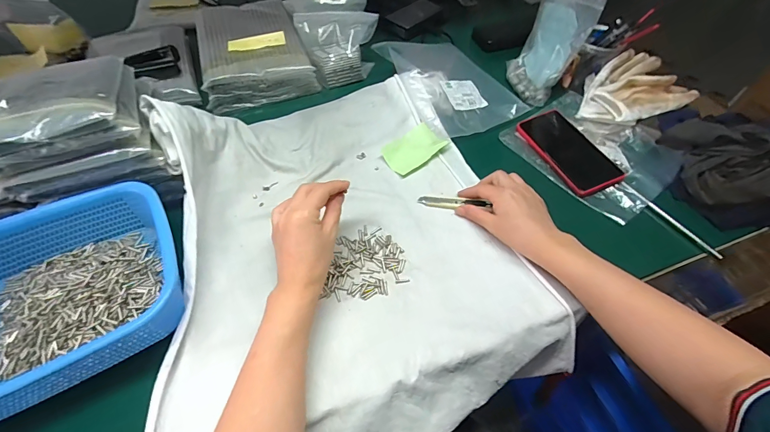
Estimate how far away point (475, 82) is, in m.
0.581
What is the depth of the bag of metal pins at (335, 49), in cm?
63.1
